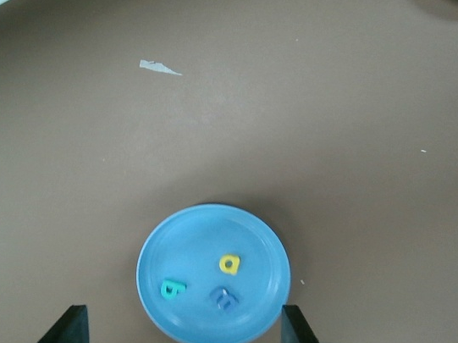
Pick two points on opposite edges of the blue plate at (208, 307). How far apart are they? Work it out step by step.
Physical size: about 19.8 cm
Edges: (136, 276), (289, 276)
Size in pixels = 289 - 136 = 153 px
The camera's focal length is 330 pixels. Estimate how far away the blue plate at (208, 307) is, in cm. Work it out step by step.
Depth = focal length * physical size / size in pixels = 330 * 19.8 / 153 = 42.7 cm
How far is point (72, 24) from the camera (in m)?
0.40
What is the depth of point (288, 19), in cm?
39.9
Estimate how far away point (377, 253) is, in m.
0.44
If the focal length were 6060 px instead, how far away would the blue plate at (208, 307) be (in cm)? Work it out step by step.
Depth = focal length * physical size / size in pixels = 6060 * 19.8 / 153 = 784.2 cm
